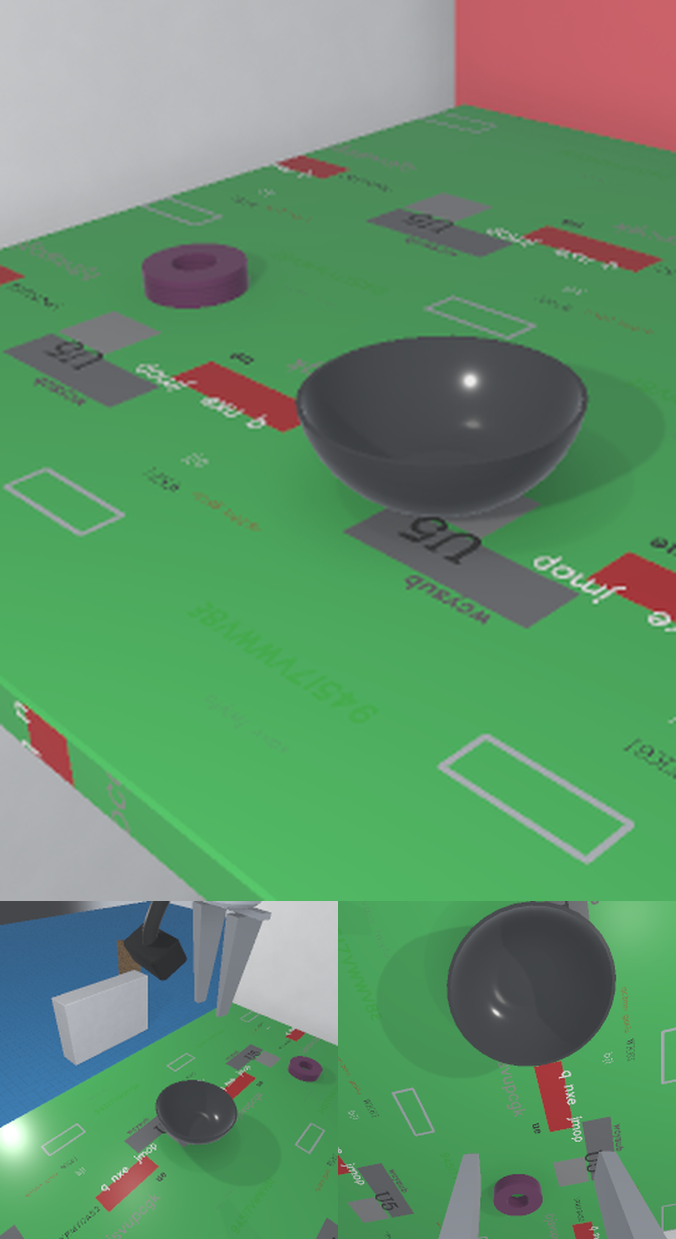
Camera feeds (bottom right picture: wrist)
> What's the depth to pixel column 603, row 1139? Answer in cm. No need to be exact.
45
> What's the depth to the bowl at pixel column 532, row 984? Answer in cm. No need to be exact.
33
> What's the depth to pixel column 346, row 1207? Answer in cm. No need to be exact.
51
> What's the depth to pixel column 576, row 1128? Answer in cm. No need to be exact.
44
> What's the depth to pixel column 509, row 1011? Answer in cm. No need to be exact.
35
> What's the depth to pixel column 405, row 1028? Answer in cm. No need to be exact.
36
